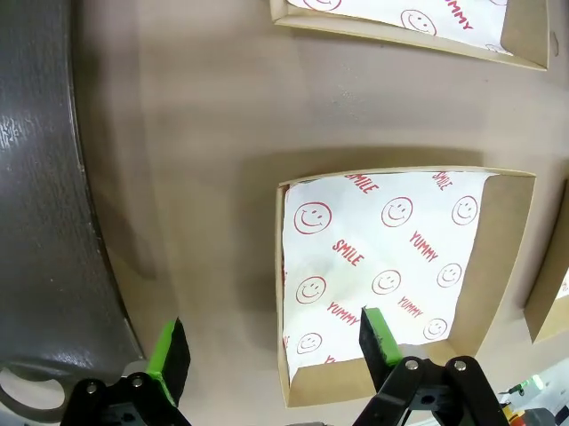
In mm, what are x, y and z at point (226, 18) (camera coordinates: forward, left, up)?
(117, 22, 85)

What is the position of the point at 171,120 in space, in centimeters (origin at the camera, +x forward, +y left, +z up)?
(13.2, 4.8, 4.4)

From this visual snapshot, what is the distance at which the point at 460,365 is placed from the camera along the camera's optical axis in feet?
0.311

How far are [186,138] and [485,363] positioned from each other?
12.25 inches

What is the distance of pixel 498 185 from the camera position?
0.491ft

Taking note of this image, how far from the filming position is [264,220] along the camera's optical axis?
0.157 m

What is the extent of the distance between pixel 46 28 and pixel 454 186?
0.728ft

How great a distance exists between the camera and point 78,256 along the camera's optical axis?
0.496 feet

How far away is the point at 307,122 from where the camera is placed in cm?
13.9

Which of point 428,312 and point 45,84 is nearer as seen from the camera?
point 45,84

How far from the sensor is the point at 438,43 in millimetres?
115

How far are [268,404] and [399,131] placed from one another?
0.209m

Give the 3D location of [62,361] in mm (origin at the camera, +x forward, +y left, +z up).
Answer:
(185, 160, -106)

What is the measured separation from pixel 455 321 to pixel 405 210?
0.345 feet

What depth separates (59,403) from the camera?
7.42 inches

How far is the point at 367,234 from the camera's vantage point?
6.38 inches

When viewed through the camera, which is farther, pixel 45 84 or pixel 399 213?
pixel 399 213

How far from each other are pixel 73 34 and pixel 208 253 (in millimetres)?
129

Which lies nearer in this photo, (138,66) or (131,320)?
(138,66)

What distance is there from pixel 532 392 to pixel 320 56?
0.744 metres

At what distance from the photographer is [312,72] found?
13.0 centimetres
